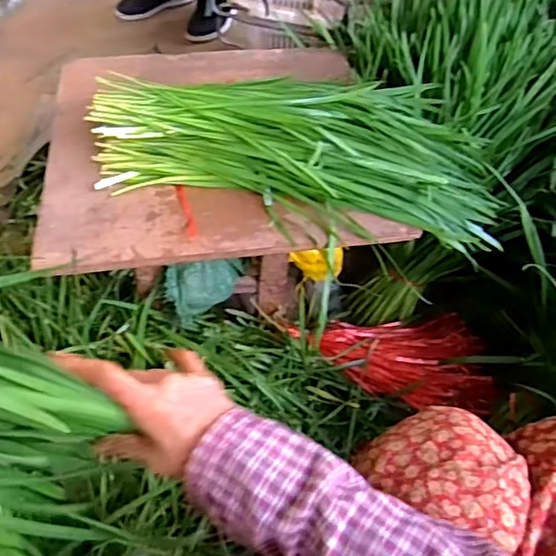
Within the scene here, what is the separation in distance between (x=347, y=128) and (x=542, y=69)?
324 millimetres

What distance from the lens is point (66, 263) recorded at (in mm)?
576

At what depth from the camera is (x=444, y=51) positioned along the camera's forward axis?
794 mm

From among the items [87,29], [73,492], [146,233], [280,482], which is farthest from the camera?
[87,29]

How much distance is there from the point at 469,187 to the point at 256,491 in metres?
0.533

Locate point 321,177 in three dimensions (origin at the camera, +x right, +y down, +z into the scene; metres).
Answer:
(0.050, -0.115, 0.636)

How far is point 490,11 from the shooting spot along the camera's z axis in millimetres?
780

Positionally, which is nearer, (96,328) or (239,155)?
(239,155)

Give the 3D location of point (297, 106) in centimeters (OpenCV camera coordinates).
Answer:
(2.2, -20.1, 64.9)

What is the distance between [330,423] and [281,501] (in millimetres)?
439

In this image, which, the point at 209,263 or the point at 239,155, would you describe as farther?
the point at 209,263

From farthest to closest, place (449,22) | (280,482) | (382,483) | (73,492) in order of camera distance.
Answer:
(449,22), (73,492), (382,483), (280,482)

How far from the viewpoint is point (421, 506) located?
419 mm

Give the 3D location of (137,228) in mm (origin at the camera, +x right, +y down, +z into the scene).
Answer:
(-159, -56, 626)

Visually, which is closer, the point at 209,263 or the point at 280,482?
the point at 280,482

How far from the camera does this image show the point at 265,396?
725 mm

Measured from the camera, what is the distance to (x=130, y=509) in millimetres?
652

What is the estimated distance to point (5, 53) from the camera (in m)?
1.542

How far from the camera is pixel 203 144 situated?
2.102 feet

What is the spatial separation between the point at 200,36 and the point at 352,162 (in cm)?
113.9

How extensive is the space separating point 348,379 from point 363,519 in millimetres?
495

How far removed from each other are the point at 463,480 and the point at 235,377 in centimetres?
37.0

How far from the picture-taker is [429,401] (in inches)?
32.86
